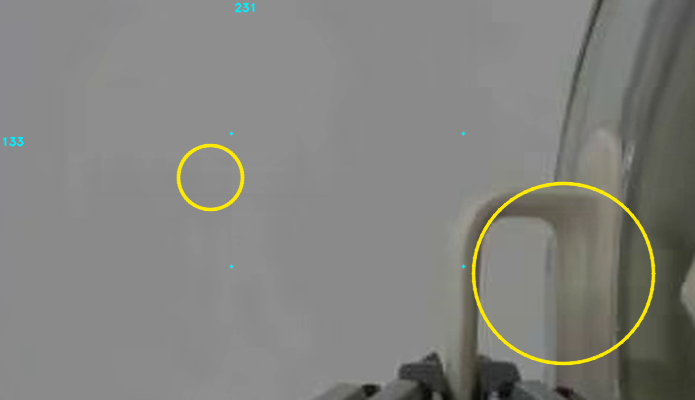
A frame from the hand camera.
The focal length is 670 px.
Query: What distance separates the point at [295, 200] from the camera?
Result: 21.4 inches from the camera.
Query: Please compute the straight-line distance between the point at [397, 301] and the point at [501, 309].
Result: Looks like 3.3 inches.
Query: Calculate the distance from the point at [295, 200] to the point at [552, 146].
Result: It comes to 8.3 inches.
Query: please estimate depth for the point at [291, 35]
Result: Looks like 21.8 inches.
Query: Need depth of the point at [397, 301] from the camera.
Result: Approximately 20.9 inches.
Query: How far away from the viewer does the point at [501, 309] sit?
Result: Estimated at 20.8 inches.
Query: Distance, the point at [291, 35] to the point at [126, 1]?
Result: Roughly 5.4 inches in a straight line.
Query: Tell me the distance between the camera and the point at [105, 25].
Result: 22.4 inches.
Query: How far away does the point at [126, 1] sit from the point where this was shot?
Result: The depth is 22.4 inches.
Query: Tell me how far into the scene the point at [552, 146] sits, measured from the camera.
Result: I'd say 20.9 inches.
